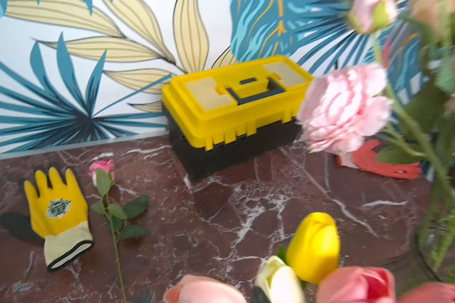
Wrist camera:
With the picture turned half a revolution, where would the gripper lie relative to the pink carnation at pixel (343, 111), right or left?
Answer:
right
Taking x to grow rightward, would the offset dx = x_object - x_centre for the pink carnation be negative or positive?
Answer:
positive
